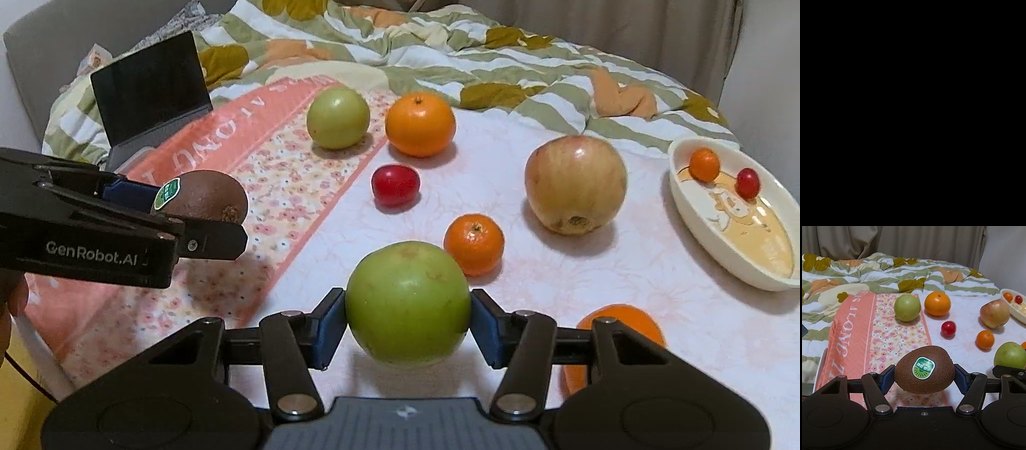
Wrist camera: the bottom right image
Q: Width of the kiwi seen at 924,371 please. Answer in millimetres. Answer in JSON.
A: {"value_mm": 59}
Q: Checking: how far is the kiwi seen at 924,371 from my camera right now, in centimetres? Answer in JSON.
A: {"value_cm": 12.4}
